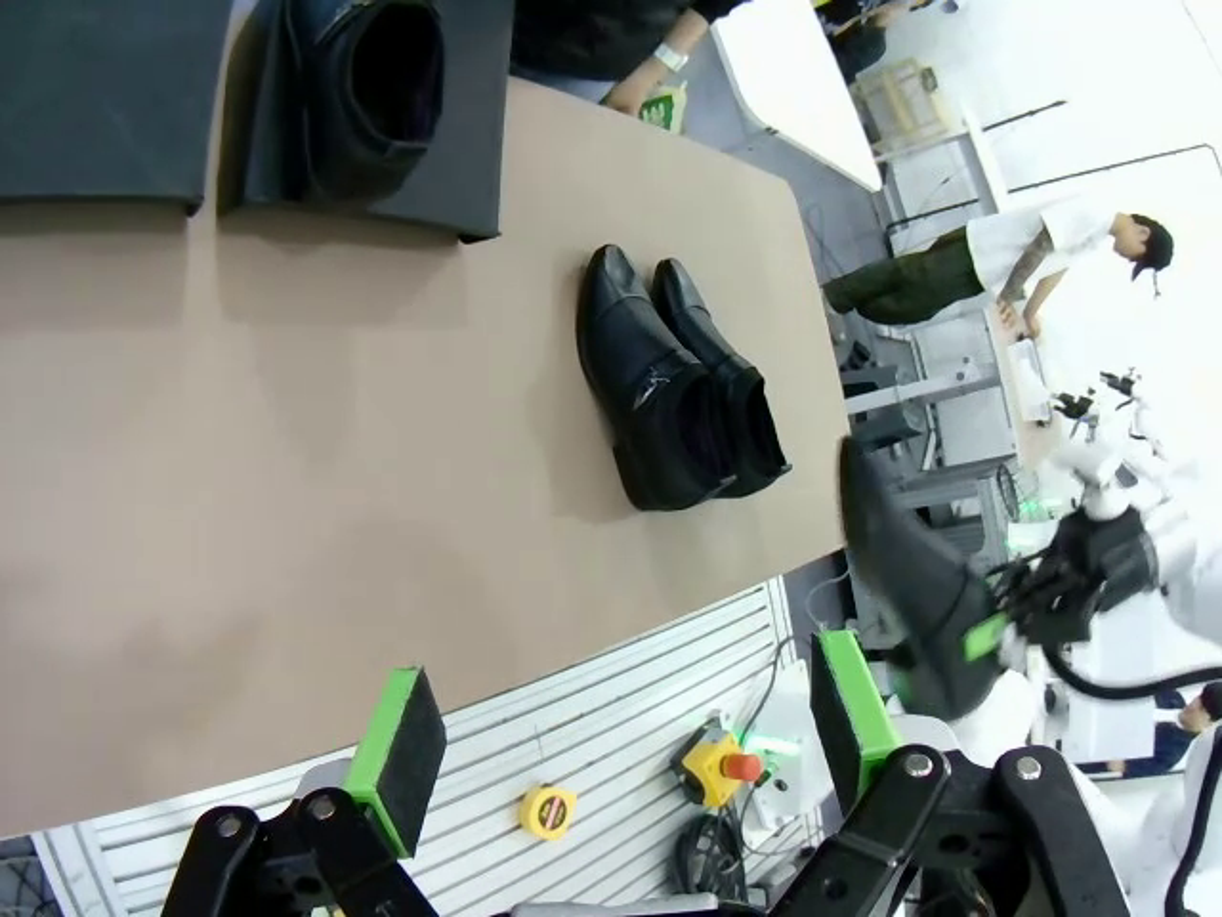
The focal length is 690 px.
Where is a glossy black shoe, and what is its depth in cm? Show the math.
Location: (760, 463)
Opposite edges: (682, 266), (761, 488)
Span in the image = sqrt((761 - 682)^2 + (488 - 266)^2) = 236 px
Physical span: about 25.9 cm
Distance = focal length * physical span / span in the image = 690 * 25.9 / 236 = 75.7 cm
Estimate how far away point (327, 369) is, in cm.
47.7
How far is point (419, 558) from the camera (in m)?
0.509
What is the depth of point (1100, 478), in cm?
46.0
